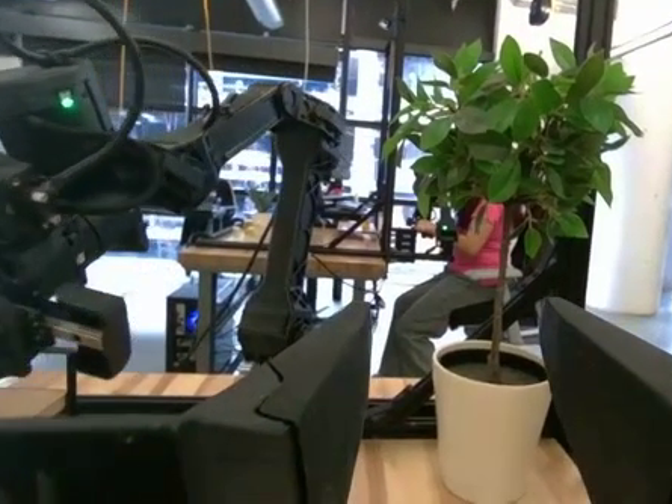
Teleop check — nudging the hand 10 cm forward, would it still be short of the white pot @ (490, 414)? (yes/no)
yes

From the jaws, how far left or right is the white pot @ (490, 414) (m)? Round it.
0.07 m right

